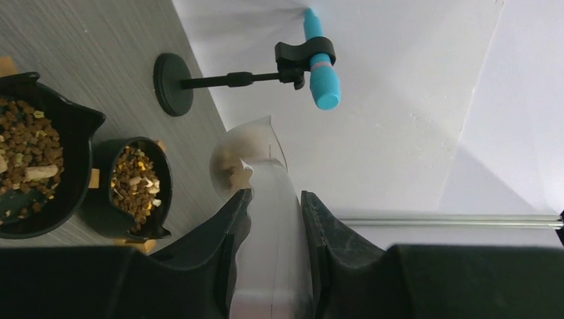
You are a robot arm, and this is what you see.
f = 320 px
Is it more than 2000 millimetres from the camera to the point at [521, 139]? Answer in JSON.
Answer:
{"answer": false}
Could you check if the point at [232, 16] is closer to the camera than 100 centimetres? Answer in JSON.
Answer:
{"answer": true}
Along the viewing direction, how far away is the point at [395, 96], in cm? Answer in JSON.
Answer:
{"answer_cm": 73.1}
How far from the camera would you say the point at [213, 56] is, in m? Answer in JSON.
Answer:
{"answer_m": 0.692}
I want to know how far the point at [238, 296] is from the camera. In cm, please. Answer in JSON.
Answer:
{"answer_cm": 9.4}
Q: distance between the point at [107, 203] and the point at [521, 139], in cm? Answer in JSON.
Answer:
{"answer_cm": 90.8}
